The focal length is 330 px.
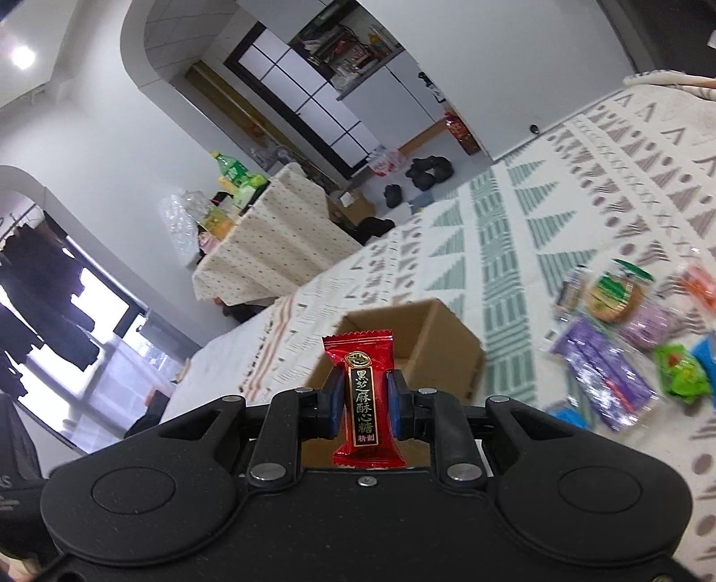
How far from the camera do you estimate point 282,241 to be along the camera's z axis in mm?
1037

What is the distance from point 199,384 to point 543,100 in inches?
73.06

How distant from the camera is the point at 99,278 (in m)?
2.353

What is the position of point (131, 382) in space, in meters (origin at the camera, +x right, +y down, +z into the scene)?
(-2.036, 0.763, 2.285)

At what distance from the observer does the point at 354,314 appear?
39.4cm

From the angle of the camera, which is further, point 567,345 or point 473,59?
point 473,59

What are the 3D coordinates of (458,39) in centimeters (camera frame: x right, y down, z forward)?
(38.7, -107.7, 106.9)

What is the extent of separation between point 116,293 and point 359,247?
2652 mm

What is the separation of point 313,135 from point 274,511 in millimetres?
3622

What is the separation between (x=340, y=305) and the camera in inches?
27.53

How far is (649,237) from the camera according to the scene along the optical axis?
0.823ft

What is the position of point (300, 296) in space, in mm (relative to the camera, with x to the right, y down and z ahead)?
(-175, 7, 871)

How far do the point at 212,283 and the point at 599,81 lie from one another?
183.2 centimetres

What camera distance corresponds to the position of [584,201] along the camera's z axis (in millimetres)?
353

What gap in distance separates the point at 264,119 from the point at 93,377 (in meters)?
2.983

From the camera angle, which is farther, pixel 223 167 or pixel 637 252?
pixel 223 167

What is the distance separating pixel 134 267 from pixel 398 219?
1.556m

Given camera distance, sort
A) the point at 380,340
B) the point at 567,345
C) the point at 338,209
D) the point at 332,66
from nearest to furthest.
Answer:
the point at 380,340 < the point at 567,345 < the point at 338,209 < the point at 332,66

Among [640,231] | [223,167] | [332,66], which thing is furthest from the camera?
[332,66]

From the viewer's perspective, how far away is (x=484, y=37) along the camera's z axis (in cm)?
103.5

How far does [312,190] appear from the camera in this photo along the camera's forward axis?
1123 millimetres

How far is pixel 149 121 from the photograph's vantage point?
1.449 m

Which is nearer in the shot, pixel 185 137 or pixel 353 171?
pixel 185 137
